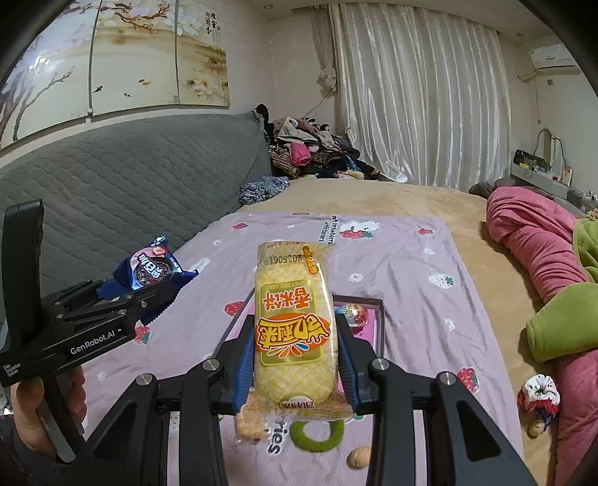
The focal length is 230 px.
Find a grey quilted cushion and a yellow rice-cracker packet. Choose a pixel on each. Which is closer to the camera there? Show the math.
Grey quilted cushion: at (117, 186), depth ≈ 60.2 cm
Yellow rice-cracker packet: at (295, 375), depth ≈ 8.7 cm
Depths: 8.7 < 60.2
Closer to the camera: yellow rice-cracker packet
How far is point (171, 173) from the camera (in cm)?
85.0
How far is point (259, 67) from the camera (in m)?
1.802
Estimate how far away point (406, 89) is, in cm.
172.4
